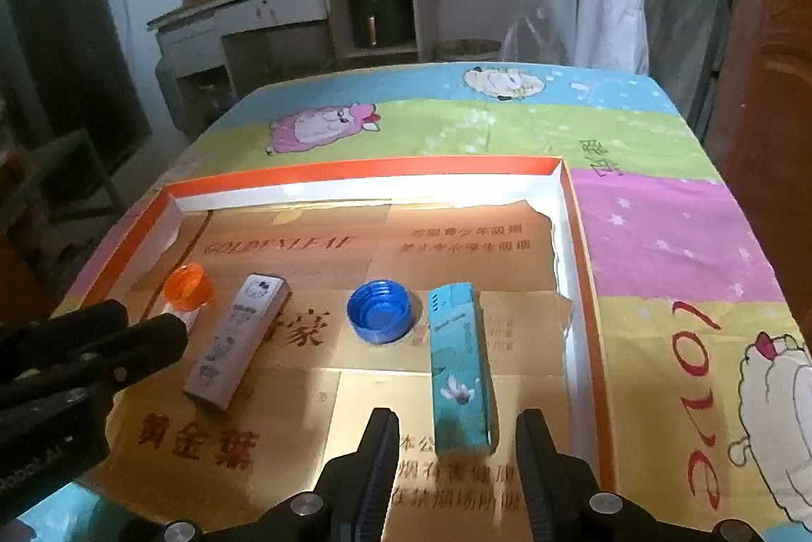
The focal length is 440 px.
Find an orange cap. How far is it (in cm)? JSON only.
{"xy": [189, 287], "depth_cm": 22.2}
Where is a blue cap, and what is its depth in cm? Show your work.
Pixel: (379, 312)
Endpoints: (354, 331), (410, 292)
Size in the image = sqrt((410 - 354)**2 + (331 - 292)**2) = 68 px
True size ~ 3.2 cm
Depth = focal length * true size / size in the image = 440 * 3.2 / 68 = 20.7 cm
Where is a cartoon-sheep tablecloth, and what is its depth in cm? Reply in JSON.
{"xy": [666, 249], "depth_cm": 24.5}
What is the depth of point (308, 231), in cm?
26.8
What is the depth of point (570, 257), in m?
0.216
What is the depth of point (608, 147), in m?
0.328
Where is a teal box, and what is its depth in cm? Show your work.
Pixel: (458, 361)
Endpoints: (431, 369), (483, 366)
Size in the image = sqrt((483 - 431)**2 + (369 - 366)**2) = 52 px
True size ~ 2.2 cm
Depth = focal length * true size / size in the image = 440 * 2.2 / 52 = 18.6 cm
